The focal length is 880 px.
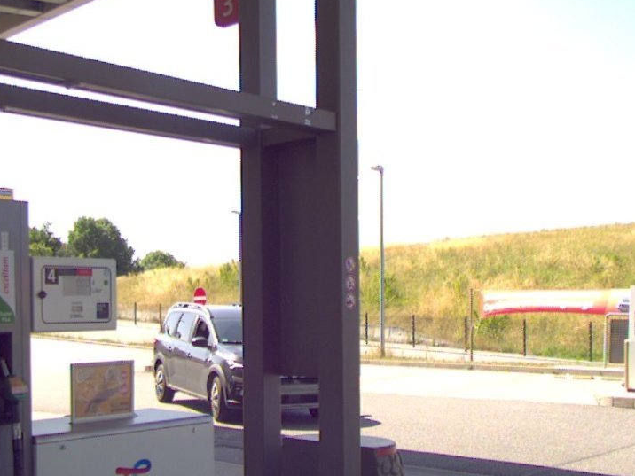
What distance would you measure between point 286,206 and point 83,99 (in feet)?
5.68

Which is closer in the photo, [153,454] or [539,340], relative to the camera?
[153,454]

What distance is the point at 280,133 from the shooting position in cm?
606

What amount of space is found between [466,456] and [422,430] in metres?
2.04

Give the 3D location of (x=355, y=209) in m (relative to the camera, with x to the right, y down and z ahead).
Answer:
(0.23, -0.17, 5.78)

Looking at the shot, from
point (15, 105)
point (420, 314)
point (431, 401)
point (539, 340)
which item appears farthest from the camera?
point (420, 314)

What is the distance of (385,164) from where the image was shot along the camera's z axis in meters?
24.2

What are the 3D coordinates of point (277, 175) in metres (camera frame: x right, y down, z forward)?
(-0.30, -0.41, 6.21)

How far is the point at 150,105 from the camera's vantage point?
5177mm

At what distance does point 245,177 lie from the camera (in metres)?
6.21

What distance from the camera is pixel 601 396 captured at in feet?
47.3

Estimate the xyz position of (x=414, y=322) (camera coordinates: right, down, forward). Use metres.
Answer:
(5.03, 4.36, 47.44)

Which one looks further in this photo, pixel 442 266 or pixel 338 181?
pixel 442 266

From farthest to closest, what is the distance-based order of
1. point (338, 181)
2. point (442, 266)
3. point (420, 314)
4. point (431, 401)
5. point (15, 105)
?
point (442, 266) > point (420, 314) > point (431, 401) > point (338, 181) > point (15, 105)

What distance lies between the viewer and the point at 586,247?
52.7 meters

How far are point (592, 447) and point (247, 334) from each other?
17.5 feet

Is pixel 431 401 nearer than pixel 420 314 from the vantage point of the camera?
Yes

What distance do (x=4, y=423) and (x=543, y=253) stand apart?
50806 mm

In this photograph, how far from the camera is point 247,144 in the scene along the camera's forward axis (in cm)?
613

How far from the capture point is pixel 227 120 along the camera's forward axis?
5.90 m

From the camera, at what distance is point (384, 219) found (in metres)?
24.3

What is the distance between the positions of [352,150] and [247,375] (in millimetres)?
1654

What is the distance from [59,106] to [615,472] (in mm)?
6083
